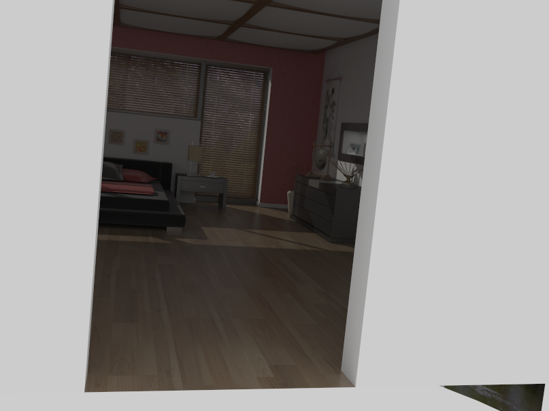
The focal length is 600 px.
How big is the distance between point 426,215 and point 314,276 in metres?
2.29

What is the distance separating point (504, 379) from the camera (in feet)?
9.91

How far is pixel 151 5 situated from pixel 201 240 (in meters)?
2.52

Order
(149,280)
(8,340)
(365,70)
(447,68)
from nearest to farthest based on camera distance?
(8,340) < (447,68) < (149,280) < (365,70)

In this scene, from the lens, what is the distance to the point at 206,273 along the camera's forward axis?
4738mm

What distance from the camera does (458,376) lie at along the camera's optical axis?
2.96m

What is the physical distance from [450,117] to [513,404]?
40.8 ft

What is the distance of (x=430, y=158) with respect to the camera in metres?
2.76

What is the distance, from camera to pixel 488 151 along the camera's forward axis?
282 cm

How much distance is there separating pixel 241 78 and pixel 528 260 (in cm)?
672

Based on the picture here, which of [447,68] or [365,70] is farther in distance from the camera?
[365,70]

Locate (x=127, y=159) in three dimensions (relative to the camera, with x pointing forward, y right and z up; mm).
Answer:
(8415, -2031, 642)

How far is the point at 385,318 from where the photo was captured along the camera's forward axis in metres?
2.82

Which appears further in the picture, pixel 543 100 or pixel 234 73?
pixel 234 73

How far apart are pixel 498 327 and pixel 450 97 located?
1.17 m

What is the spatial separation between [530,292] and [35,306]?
2.30 meters

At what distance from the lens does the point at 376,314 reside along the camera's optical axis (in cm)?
280

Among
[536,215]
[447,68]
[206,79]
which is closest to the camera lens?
[447,68]

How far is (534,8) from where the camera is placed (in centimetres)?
278

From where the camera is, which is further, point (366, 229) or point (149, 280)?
point (149, 280)

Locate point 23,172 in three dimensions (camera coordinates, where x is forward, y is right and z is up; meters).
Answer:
(2.37, -0.97, 0.13)

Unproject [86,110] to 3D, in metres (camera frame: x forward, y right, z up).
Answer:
(2.38, -0.74, 0.37)

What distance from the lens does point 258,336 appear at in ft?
11.2
